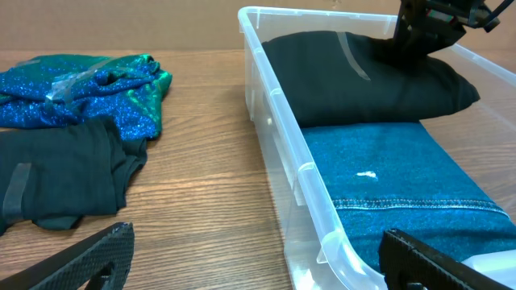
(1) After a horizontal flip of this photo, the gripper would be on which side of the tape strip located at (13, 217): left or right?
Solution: left
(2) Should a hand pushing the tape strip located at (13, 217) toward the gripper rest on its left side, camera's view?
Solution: yes
